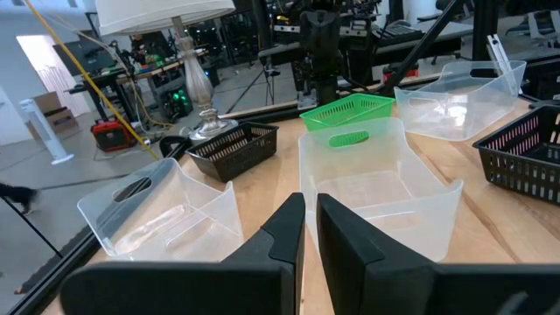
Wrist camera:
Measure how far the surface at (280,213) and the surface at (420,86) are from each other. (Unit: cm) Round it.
About 73 centimeters apart.
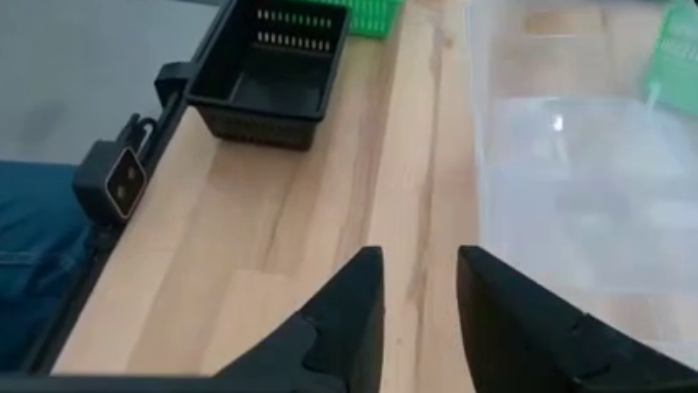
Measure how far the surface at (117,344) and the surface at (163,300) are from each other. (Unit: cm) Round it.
About 4 centimeters apart.
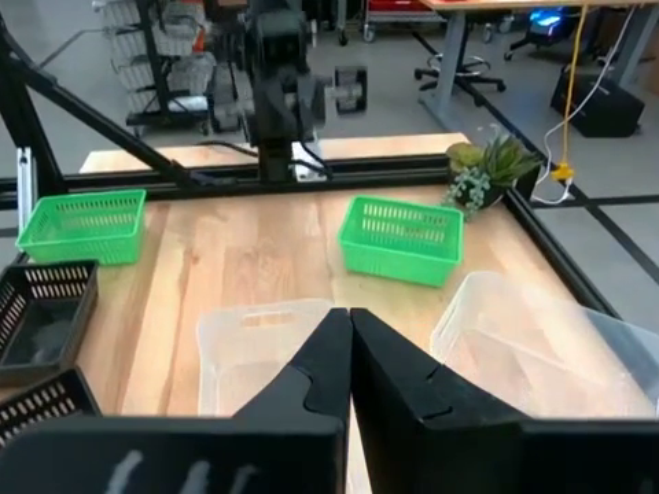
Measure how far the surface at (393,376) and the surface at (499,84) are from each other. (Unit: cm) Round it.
About 341 centimeters apart.
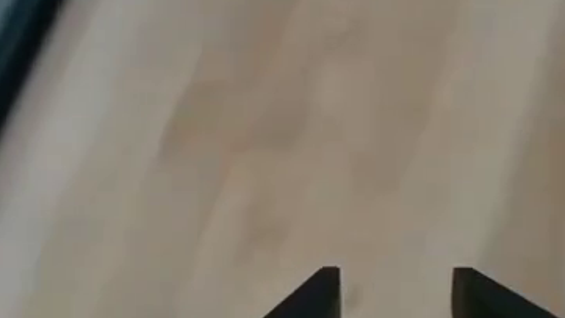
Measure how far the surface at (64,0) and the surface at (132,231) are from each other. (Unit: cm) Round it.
About 17 centimeters apart.
